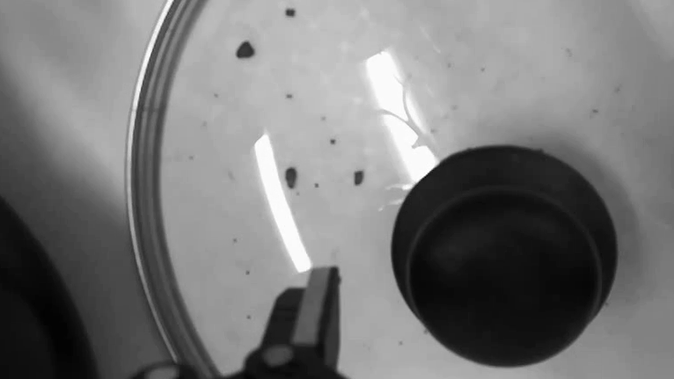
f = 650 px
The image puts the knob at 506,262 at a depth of 154 millimetres.
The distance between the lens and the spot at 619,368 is 202 millimetres.
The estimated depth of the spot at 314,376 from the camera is 110 millimetres.
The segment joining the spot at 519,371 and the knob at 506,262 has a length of 75 millimetres.
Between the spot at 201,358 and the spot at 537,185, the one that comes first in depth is the spot at 537,185.
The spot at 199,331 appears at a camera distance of 244 millimetres.
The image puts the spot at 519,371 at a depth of 212 millimetres.
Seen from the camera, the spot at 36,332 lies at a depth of 217 millimetres.
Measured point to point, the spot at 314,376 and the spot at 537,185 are 85 millimetres apart.
